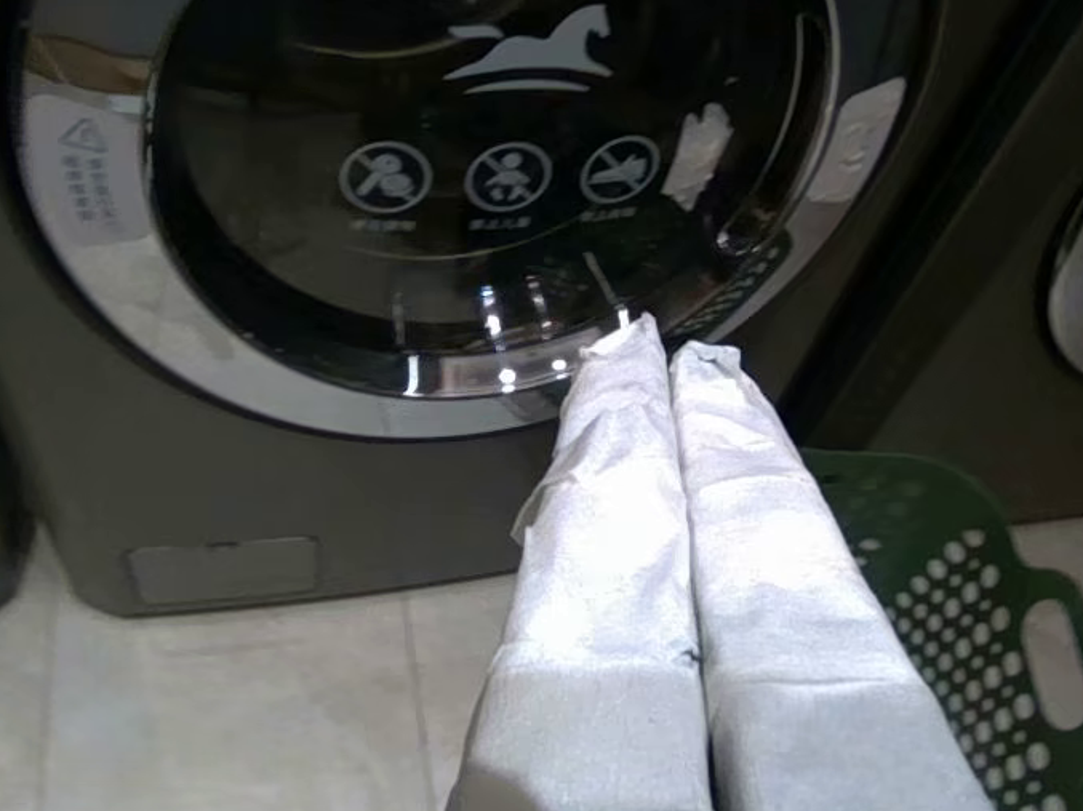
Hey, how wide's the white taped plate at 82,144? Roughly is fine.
I'd estimate 6cm.
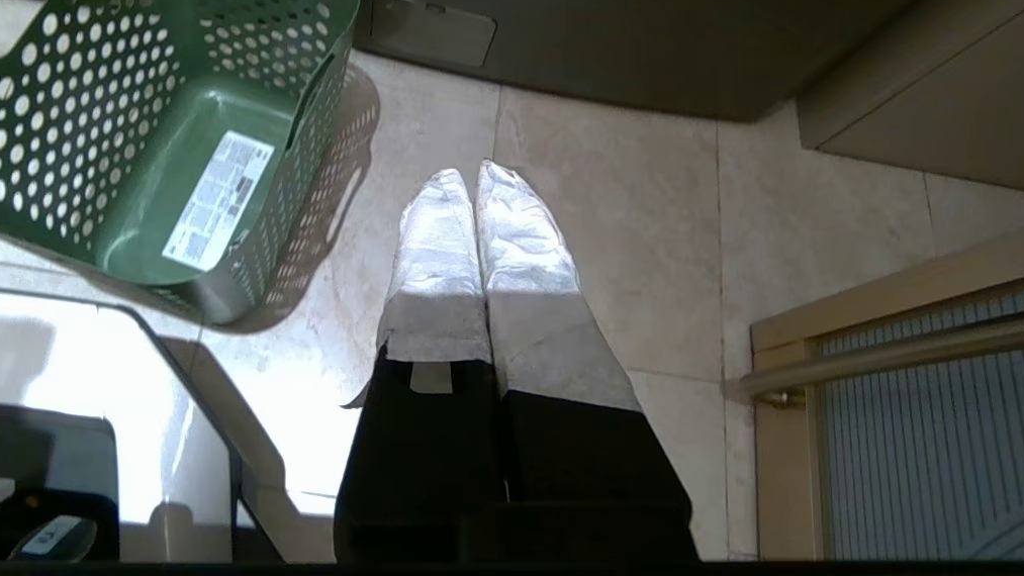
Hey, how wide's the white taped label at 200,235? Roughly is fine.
I'd estimate 7cm.
